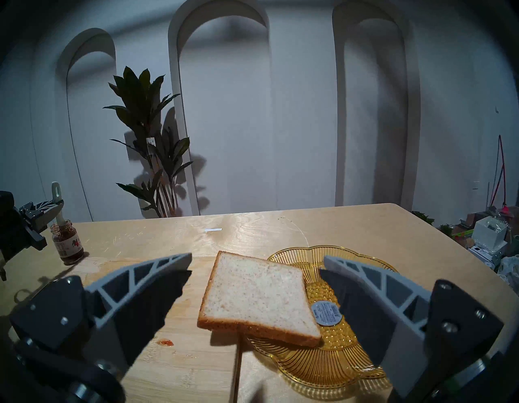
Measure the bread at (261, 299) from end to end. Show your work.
Actual size ~ 12.5 cm
Endpoints: (206, 288), (310, 310)
Size in the image = sqrt((310 - 206)**2 + (310 - 288)**2) = 106 px
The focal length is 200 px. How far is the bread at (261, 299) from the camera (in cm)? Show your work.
Distance from the camera = focal length * actual size / size in the image = 200 * 12.5 / 106 = 23.6 cm
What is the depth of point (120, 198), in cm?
193.1
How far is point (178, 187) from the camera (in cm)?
171.2
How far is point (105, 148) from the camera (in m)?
1.777
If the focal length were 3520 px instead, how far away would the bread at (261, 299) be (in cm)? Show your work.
Distance from the camera = focal length * actual size / size in the image = 3520 * 12.5 / 106 = 415.1 cm
